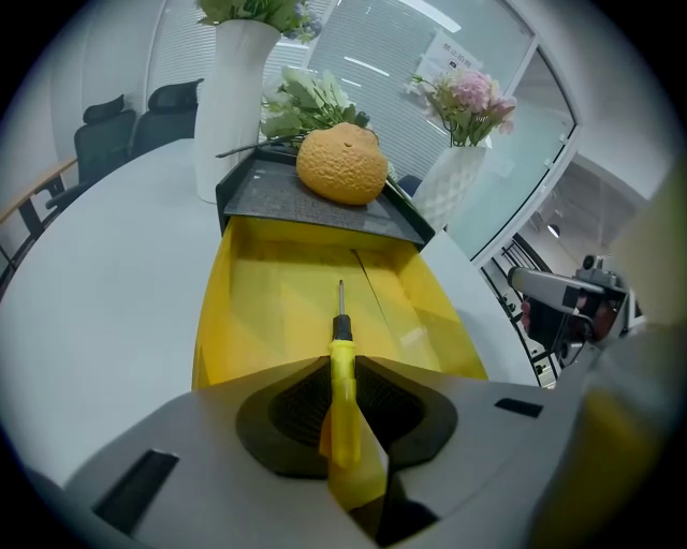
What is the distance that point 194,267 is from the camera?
0.123 m

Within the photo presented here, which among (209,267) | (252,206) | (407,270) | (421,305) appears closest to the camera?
(252,206)

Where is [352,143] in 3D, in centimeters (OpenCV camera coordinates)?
(0.8, -11.7, 11.8)

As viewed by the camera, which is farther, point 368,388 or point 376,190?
point 376,190

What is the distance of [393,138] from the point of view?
2.528 feet

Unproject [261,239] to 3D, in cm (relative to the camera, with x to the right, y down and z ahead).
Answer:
(-8.7, -3.9, 16.0)

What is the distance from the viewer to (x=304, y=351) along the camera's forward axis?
0.372ft

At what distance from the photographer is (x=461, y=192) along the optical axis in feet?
0.606

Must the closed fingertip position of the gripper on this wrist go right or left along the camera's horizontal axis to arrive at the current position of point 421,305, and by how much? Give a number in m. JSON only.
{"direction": "right", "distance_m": 0.080}

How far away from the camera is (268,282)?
5.40 inches

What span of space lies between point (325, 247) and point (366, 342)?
116 mm

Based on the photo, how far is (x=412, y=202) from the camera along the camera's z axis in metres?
0.229

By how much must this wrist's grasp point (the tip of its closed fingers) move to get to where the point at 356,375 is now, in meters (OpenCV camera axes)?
(0.001, 0.014, -0.011)

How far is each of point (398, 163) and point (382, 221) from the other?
1.029 m

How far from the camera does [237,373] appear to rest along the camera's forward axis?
8.7 centimetres

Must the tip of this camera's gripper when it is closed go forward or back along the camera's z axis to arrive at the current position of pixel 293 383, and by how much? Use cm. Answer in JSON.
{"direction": "back", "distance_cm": 4.3}

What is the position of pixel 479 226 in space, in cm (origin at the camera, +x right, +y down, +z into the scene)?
(136.5, -49.9, 130.3)

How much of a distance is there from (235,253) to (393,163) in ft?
3.669

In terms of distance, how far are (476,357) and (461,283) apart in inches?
8.89

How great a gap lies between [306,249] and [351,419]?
0.163m

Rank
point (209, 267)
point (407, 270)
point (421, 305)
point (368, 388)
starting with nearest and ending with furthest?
point (368, 388), point (209, 267), point (421, 305), point (407, 270)

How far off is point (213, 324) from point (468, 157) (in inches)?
12.32

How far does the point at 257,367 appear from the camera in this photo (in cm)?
9.5

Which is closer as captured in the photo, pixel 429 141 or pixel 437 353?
pixel 437 353

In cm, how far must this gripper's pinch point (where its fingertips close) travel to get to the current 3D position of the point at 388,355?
4.3

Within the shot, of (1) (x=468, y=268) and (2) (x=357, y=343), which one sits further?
(1) (x=468, y=268)

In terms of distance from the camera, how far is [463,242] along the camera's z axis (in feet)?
4.828
